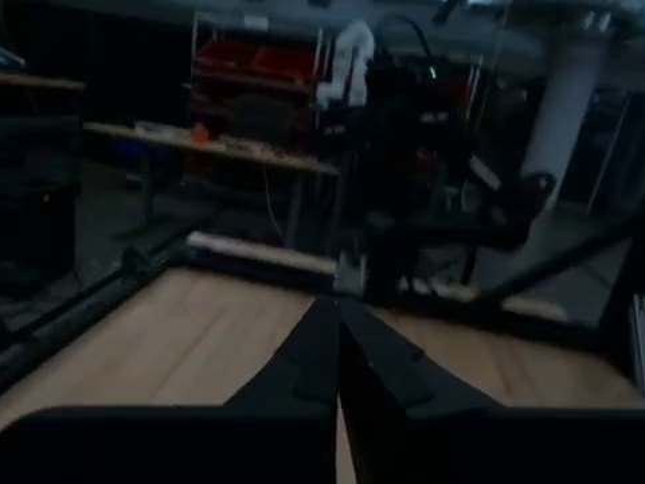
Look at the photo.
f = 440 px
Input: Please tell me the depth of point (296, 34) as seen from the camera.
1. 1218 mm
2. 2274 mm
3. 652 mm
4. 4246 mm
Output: 4
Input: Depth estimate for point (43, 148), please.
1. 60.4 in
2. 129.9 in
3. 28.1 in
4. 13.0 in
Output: 2
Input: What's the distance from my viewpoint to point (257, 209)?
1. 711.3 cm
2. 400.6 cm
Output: 2
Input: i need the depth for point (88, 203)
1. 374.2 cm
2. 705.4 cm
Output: 1
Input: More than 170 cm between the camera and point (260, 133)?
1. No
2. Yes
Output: 2
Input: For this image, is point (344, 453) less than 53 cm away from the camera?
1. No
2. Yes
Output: 2
